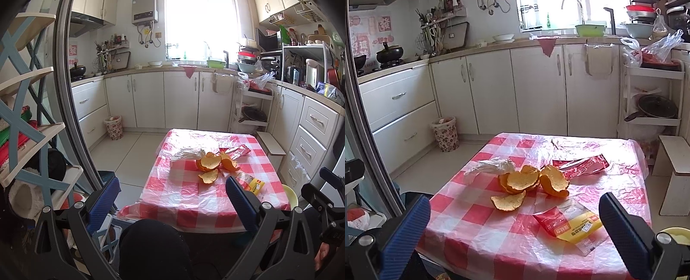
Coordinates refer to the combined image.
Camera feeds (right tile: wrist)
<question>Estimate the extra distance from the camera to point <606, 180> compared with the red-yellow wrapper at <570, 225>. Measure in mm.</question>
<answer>Roughly 137 mm.</answer>
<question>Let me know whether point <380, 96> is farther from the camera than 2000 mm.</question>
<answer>Nope.</answer>
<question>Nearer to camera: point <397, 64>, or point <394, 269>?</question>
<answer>Point <394, 269>.</answer>
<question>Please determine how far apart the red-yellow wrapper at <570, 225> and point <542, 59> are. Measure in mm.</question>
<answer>Roughly 1201 mm.</answer>
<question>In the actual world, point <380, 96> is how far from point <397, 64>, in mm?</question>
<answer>Roughly 447 mm.</answer>
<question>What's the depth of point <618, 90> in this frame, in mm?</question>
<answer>Roughly 1226 mm.</answer>
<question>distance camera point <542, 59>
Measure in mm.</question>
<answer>Roughly 1321 mm.</answer>
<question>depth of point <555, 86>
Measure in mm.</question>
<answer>Roughly 1371 mm.</answer>
